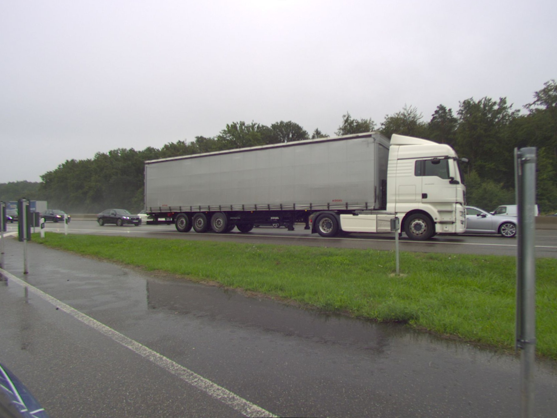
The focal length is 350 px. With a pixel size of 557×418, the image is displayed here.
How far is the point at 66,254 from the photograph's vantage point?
39.1 ft

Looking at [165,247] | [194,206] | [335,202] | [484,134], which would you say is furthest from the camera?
[484,134]

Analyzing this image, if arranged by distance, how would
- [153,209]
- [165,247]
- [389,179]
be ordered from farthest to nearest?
[153,209], [389,179], [165,247]

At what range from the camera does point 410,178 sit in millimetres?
12637

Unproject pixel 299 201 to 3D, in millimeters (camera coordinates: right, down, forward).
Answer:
(906, -294, 14908)

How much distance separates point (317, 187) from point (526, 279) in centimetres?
886

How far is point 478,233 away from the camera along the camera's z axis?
15.1m

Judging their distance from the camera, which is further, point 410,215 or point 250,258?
point 410,215

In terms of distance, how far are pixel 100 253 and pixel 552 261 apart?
12116 millimetres

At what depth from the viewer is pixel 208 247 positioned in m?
11.6

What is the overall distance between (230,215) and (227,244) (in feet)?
19.8

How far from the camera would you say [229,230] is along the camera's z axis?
773 inches

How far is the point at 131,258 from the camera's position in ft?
32.6

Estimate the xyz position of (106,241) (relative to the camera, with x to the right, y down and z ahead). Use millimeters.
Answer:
(-7136, 1300, 14543)

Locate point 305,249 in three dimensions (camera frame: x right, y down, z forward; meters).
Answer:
(0.79, 1.14, 10.00)

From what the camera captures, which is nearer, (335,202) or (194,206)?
(335,202)

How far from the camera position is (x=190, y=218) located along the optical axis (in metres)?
18.4

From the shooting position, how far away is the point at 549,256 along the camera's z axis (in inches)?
292

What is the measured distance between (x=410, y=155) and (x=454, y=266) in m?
6.40

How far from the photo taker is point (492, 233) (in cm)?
1491

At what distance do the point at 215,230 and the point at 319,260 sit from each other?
12.4 meters

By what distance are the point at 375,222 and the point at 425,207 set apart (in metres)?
2.20

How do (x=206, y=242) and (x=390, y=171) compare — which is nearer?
(x=206, y=242)
